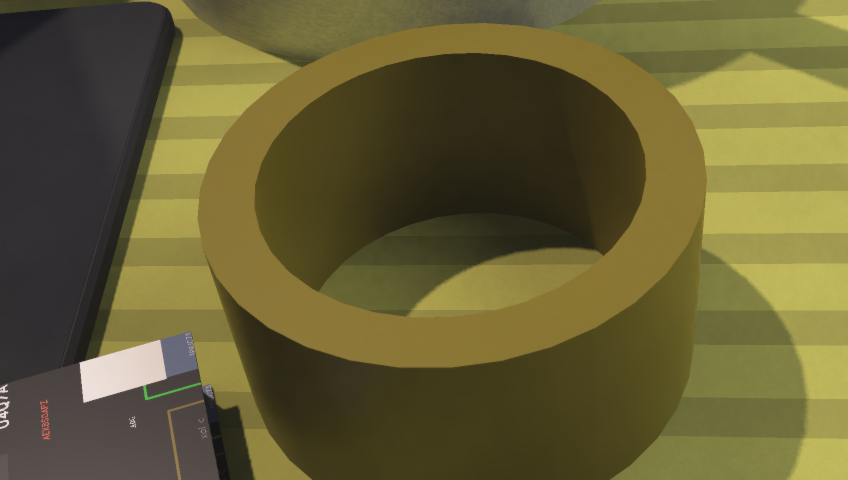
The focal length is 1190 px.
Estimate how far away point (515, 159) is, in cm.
27.6
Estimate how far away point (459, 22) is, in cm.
33.0
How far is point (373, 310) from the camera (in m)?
0.272
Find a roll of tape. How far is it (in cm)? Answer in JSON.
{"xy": [449, 155], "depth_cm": 27.8}
